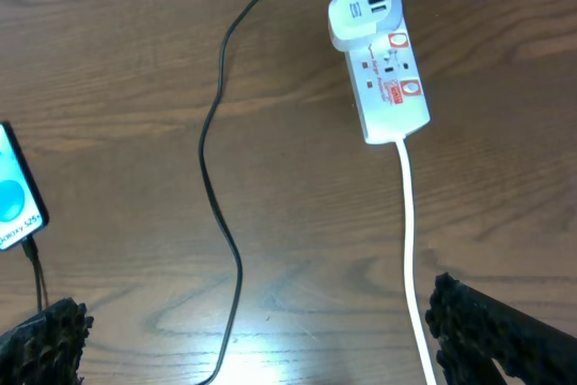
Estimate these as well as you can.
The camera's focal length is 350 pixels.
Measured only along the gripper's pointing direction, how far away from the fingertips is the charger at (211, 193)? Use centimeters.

29.1cm

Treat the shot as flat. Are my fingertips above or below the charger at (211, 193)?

below

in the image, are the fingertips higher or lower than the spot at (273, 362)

higher

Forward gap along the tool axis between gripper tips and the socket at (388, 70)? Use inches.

12.1in

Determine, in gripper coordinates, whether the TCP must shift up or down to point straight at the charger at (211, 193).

down

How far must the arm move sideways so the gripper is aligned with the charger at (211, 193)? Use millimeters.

left: 40mm

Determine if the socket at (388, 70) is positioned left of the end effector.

no

